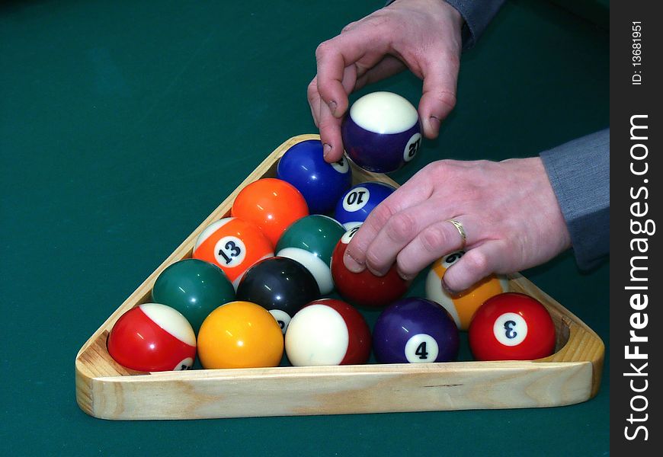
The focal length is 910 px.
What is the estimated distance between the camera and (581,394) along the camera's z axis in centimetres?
196

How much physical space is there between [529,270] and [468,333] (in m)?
0.27

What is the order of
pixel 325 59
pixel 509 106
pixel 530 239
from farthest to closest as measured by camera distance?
pixel 509 106, pixel 325 59, pixel 530 239

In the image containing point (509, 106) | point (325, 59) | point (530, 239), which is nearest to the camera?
point (530, 239)

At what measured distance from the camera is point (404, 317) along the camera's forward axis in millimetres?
2027

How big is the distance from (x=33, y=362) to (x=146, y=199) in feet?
2.00

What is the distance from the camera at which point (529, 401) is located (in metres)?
1.95

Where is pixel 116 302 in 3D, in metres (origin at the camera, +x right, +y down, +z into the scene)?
(-0.52, 0.18, 2.21)

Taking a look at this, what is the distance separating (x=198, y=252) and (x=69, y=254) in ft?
1.11

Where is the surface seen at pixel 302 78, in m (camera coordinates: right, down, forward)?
(-0.09, -0.48, 2.93)

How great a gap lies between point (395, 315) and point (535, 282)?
1.53ft

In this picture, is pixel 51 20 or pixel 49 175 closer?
pixel 49 175

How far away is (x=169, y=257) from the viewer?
2264mm

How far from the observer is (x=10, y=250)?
7.67 ft

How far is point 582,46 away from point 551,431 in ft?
5.25

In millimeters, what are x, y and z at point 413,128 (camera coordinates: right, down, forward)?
(210, -257, 2346)

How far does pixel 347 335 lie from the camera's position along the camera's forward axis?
6.58 ft

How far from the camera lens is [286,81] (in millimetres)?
2922

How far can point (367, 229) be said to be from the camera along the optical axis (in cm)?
198

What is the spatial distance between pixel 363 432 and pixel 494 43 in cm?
164

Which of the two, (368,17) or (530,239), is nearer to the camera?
(530,239)

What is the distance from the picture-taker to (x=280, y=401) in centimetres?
192

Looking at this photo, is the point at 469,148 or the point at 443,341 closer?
the point at 443,341
